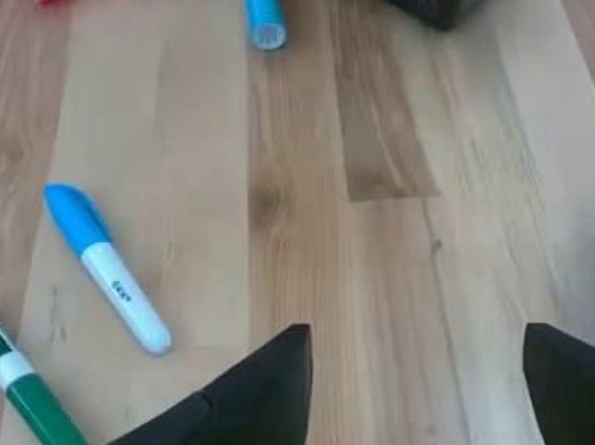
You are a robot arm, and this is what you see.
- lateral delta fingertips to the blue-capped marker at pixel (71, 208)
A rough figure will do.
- left: 130 mm
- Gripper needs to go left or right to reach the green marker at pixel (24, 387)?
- left
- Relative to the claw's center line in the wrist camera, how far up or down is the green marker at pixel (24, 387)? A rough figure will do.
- down: 50 mm
